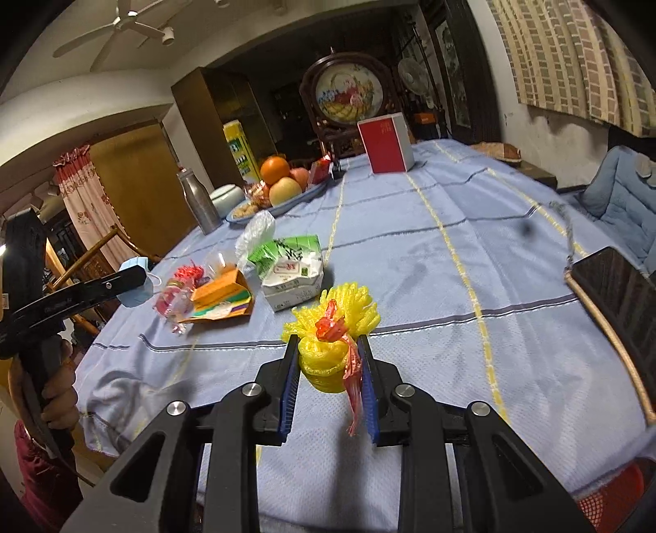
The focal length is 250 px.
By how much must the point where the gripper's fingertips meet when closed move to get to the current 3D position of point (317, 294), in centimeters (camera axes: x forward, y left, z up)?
(14.4, 1.5, 2.0)

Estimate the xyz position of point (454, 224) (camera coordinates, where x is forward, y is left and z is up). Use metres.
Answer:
(0.301, -0.166, 0.073)

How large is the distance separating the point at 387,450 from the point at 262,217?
289 millimetres

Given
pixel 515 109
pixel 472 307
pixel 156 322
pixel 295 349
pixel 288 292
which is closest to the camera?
pixel 295 349

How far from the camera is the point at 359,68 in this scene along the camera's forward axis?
0.508m

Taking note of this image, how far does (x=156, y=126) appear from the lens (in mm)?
1825

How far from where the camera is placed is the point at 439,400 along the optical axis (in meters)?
0.141

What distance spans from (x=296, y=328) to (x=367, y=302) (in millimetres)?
38

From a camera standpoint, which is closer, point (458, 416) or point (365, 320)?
point (458, 416)

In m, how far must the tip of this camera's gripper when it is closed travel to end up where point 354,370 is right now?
0.033

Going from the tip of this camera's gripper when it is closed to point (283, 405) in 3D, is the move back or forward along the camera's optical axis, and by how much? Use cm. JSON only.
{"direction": "back", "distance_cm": 5.7}

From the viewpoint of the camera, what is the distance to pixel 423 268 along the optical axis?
253 mm

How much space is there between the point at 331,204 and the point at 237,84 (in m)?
3.136

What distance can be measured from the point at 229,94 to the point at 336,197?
2.785 m

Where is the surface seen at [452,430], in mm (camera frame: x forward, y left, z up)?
(60, -37, -45)

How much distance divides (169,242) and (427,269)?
2.448 metres

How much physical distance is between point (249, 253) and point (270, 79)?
17.514 feet

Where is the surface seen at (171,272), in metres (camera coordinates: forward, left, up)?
(0.530, 0.385, 0.018)

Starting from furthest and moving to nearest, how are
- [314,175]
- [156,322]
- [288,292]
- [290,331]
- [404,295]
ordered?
[314,175] > [156,322] > [288,292] > [404,295] > [290,331]

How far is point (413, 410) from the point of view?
0.065 m

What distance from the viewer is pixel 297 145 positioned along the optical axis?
3.765 meters

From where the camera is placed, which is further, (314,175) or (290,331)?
(314,175)

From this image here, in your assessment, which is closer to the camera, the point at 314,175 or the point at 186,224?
the point at 314,175

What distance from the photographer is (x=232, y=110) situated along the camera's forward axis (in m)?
2.229

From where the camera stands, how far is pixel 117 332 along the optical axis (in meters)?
0.383

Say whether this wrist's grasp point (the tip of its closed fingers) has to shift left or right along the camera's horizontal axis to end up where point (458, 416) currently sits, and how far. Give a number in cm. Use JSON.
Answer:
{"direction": "right", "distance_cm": 4.1}

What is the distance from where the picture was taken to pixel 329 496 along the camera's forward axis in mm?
102
